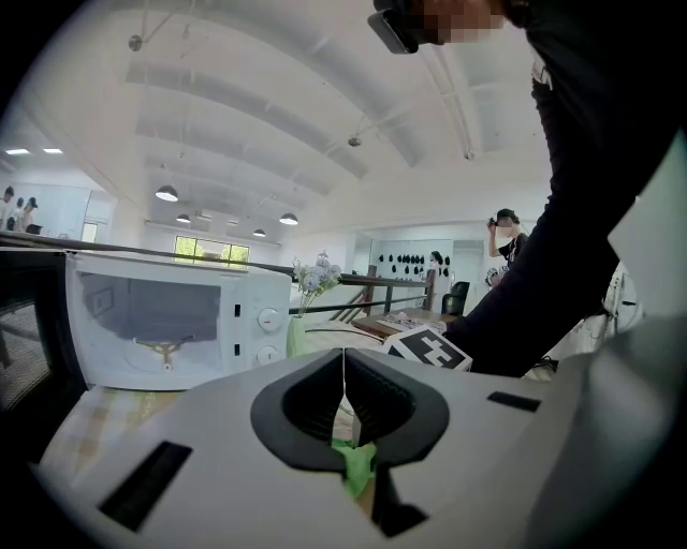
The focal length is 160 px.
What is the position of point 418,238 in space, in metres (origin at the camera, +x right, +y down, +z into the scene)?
(2.233, -0.986, 4.475)

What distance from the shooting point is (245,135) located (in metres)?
2.342

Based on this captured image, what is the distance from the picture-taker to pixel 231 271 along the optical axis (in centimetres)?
24.9

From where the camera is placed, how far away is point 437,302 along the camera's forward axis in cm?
395.6

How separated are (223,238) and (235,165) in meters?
2.649

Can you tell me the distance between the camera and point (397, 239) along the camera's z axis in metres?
4.905

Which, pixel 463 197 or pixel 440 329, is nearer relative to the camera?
pixel 440 329

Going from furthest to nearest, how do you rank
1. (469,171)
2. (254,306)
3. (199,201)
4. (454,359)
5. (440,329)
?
(199,201), (469,171), (440,329), (254,306), (454,359)

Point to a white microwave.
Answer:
(162, 321)

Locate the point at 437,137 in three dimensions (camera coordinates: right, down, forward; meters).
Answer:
(1.610, -2.276, 2.040)

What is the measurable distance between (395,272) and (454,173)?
10.526ft

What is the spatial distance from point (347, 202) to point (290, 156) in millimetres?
1758

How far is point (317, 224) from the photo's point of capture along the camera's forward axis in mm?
4743

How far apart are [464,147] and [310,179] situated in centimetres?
347.7

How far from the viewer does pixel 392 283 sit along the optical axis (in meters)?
1.536

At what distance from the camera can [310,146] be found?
2620 mm

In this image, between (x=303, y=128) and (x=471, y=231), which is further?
(x=471, y=231)

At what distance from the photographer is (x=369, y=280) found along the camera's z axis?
4.102 feet

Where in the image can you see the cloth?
(354, 463)
